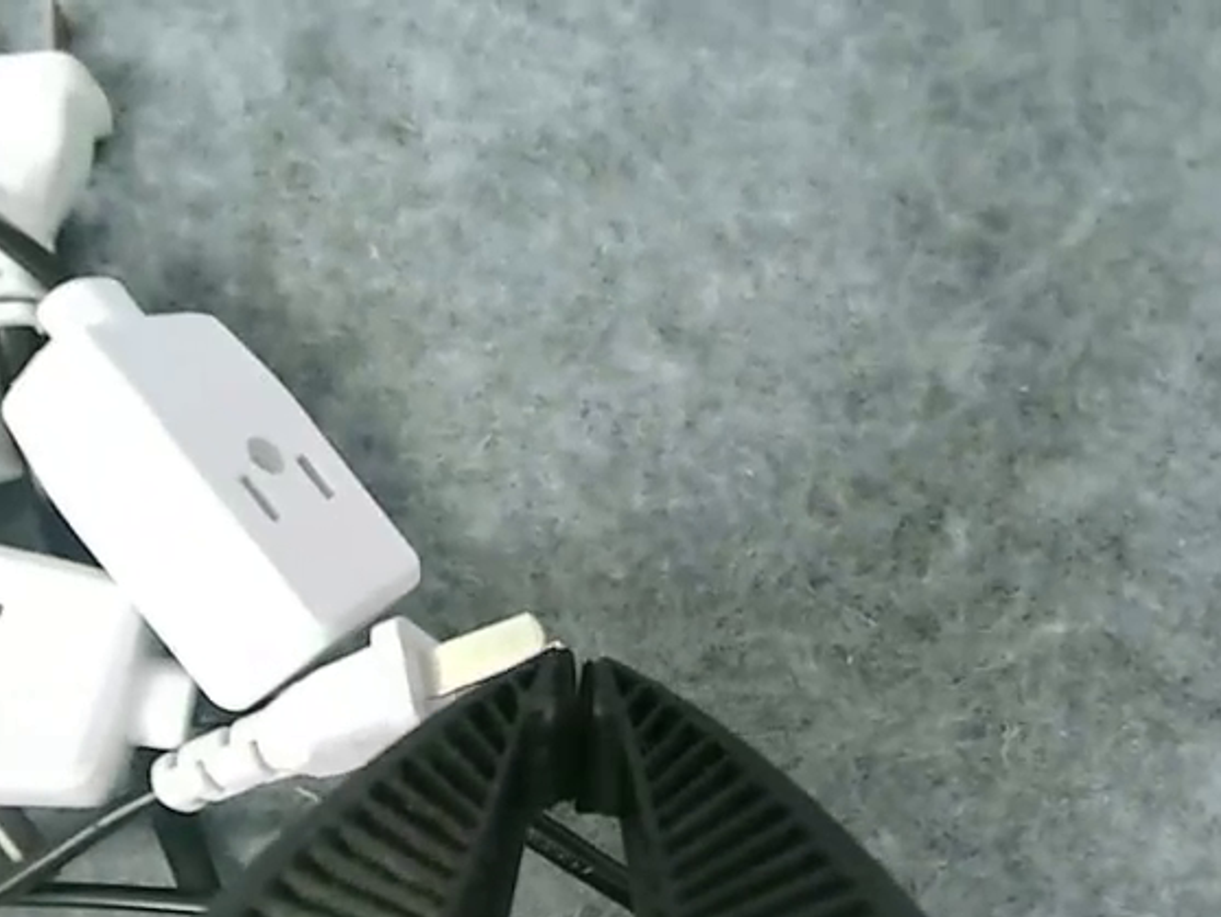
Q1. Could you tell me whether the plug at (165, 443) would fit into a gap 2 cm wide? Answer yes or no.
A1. No.

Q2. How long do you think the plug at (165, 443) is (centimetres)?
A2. Estimated 5.8 cm.

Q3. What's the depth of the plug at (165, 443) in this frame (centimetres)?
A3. Roughly 12.0 cm from the viewpoint.

